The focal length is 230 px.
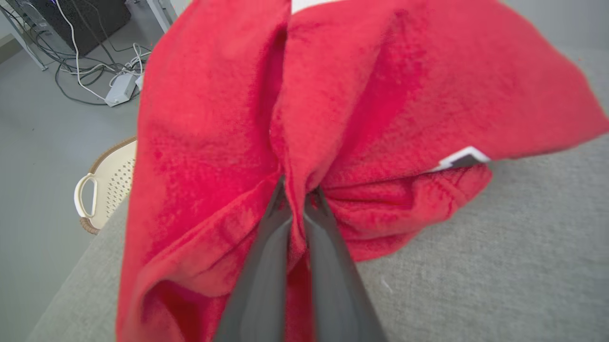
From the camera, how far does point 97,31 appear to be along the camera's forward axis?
4.158 feet

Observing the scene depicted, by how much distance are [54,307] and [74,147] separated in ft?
3.179

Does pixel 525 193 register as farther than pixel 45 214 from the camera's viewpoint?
No

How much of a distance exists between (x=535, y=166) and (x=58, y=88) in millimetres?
1728

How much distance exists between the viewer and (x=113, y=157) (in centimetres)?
58.5

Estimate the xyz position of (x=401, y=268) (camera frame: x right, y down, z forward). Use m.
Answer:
(0.047, 0.051, 0.112)

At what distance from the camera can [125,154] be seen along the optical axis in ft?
1.994

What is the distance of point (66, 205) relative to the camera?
0.669 metres

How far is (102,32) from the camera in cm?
129.3

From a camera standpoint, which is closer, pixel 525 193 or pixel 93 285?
pixel 525 193

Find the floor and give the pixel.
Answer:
(38,142)

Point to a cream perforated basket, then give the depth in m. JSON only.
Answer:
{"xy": [112, 183], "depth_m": 0.553}

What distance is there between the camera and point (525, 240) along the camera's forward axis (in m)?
0.109

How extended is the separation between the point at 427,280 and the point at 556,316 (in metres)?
0.052

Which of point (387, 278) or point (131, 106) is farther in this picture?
point (131, 106)

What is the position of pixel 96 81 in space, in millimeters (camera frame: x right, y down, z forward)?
(-992, -399, 1076)

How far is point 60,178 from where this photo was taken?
74.2 centimetres

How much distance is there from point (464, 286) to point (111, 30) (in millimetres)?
1949

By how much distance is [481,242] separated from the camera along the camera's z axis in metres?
0.112
